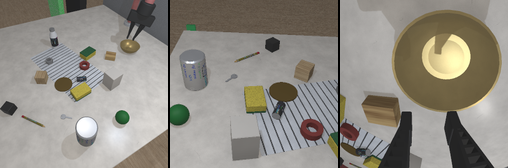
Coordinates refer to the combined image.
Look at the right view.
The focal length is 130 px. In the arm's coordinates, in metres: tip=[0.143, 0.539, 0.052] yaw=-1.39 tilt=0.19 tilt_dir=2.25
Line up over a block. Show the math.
Block: pixel (382, 110)
Where the gripper would land: (435, 71)
Offset right in the picture: about -0.079 m
Offset up in the picture: about -0.067 m
Picture right, in the arm's axes = (cos(yaw), sin(yaw)) = (cos(-1.39), sin(-1.39)) = (0.180, -0.984)
Picture up, in the arm's axes = (-sin(yaw), cos(yaw)) = (0.984, 0.180)
Move = offset right * picture right + offset up * picture up = -0.079 * (0.180, -0.984) + (-0.067) * (0.984, 0.180) = (-0.080, 0.066) m
Target = tip + move = (0.143, 0.539) + (-0.080, 0.066) = (0.063, 0.605) m
Length of the move = sqrt((-0.080)^2 + 0.066^2) = 0.104 m
Lined up before moving (within 0.02 m)? 0.104 >= 0.02, so no
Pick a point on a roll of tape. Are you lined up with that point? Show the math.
Roll of tape: pixel (350, 130)
Where the gripper would land: (435, 71)
Offset right in the picture: about -0.199 m
Offset up in the picture: about -0.178 m
Picture right, in the arm's axes = (cos(yaw), sin(yaw)) = (cos(-1.39), sin(-1.39)) = (0.180, -0.984)
Picture up, in the arm's axes = (-sin(yaw), cos(yaw)) = (0.984, 0.180)
Move = offset right * picture right + offset up * picture up = -0.199 * (0.180, -0.984) + (-0.178) * (0.984, 0.180) = (-0.211, 0.164) m
Target = tip + move = (0.143, 0.539) + (-0.211, 0.164) = (-0.068, 0.703) m
Length of the move = sqrt((-0.211)^2 + 0.164^2) = 0.267 m
Lined up (within 0.02 m)? 0.267 >= 0.02, so no
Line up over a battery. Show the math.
Battery: pixel (363, 152)
Where the gripper would land: (435, 71)
Offset right in the picture: about -0.194 m
Offset up in the picture: about -0.287 m
Picture right, in the arm's axes = (cos(yaw), sin(yaw)) = (cos(-1.39), sin(-1.39)) = (0.180, -0.984)
Picture up, in the arm's axes = (-sin(yaw), cos(yaw)) = (0.984, 0.180)
Move = offset right * picture right + offset up * picture up = -0.194 * (0.180, -0.984) + (-0.287) * (0.984, 0.180) = (-0.317, 0.139) m
Target = tip + move = (0.143, 0.539) + (-0.317, 0.139) = (-0.174, 0.678) m
Length of the move = sqrt((-0.317)^2 + 0.139^2) = 0.346 m
Lined up before moving (within 0.02 m)? 0.346 >= 0.02, so no
